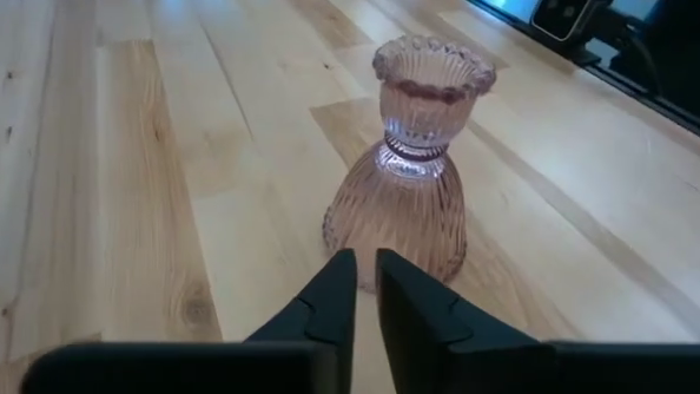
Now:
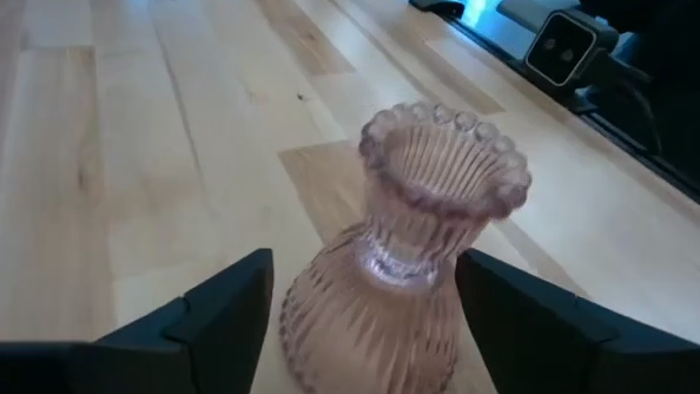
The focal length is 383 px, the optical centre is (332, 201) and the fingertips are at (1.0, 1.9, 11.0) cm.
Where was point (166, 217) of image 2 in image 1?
[224, 158]
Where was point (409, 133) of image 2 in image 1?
[411, 56]
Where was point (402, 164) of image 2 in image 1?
[406, 75]
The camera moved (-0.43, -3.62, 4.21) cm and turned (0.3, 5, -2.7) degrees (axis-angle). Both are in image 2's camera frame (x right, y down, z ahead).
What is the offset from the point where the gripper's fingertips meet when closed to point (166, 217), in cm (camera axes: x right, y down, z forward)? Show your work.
In image 1: (224, 158)
Lens distortion: small
Without the rotation = (224, 158) rotated by (-0.3, -5, 2.7) degrees = (189, 153)
Disparity in y = 153 - 217 = -64 px
Pixels from centre = 153 - 201 = -48 px
Depth = (focal length * move down - pixels from centre * move ahead) / disparity = (383 * (-3.62) - (-48) * 4.21) / (-64) = (-1386.46 - (-202.08)) / (-64) = -1184.38 / (-64) = 18.5 cm
Right of the camera = (x - centre x) * depth / focal length = (166 - 332) * 18.5 / 383 = -8.0 cm
Down from the camera = (y - centre y) * depth / focal length = (217 - 201) * 18.5 / 383 = 0.8 cm
Offset = (right, down, depth) - fingertips = (-8.0, 0.8, 18.5) - (1.0, 1.9, 11.0) = (-9.0, -1.1, 7.5) cm
Between the fingers? no
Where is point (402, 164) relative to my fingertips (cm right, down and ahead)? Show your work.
In image 1: (406, 75)
Lens distortion: small
Without the rotation = (406, 75) rotated by (-0.3, -5, 2.7) degrees = (377, 82)
Disparity in y = 82 - 164 = -82 px
Pixels from centre = 82 - 201 = -119 px
Depth = (focal length * move down - pixels from centre * move ahead) / disparity = (383 * (-3.62) - (-119) * 4.21) / (-82) = (-1386.46 - (-500.99)) / (-82) = -885.47 / (-82) = 10.8 cm
Right of the camera = (x - centre x) * depth / focal length = (402 - 332) * 10.8 / 383 = 2.0 cm
Down from the camera = (y - centre y) * depth / focal length = (164 - 201) * 10.8 / 383 = -1.0 cm
Offset = (right, down, depth) - fingertips = (2.0, -1.0, 10.8) - (1.0, 1.9, 11.0) = (1.0, -2.9, -0.2) cm
Between the fingers? no
